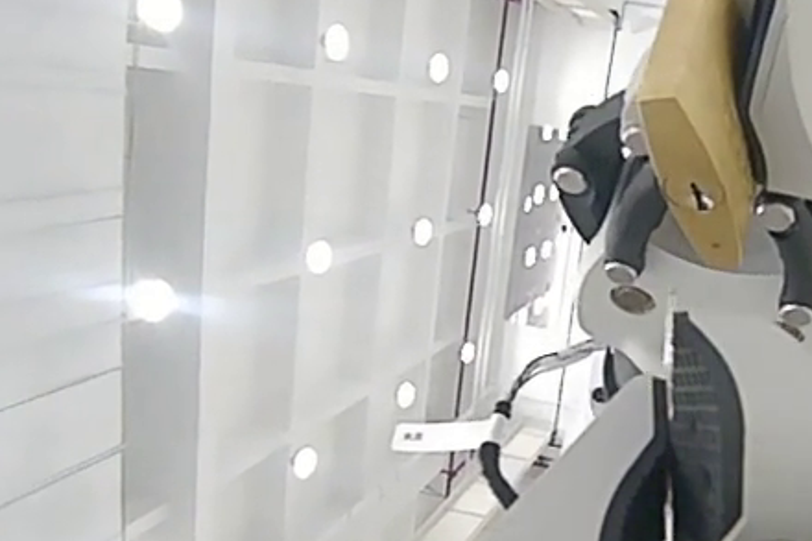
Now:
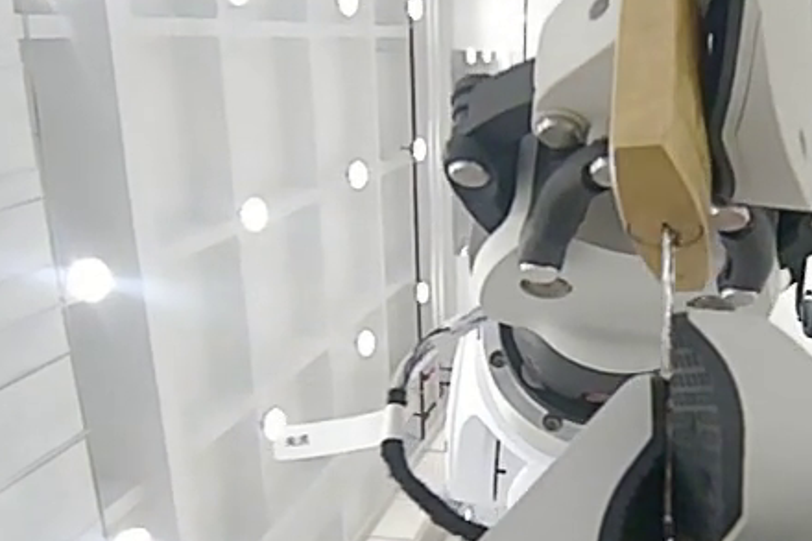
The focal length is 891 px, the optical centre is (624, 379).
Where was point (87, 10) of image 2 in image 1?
[195, 47]
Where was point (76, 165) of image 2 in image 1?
[158, 189]
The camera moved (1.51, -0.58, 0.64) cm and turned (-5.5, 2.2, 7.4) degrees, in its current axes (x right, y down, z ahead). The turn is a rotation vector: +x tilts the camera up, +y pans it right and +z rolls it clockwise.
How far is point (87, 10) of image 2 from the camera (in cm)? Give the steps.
Same point in image 1: (195, 47)
Lens distortion: too large to triangulate
Estimated depth ≈ 368.6 cm
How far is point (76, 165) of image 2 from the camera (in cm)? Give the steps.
Same point in image 1: (158, 189)
Lens distortion: too large to triangulate
Estimated depth ≈ 378.5 cm
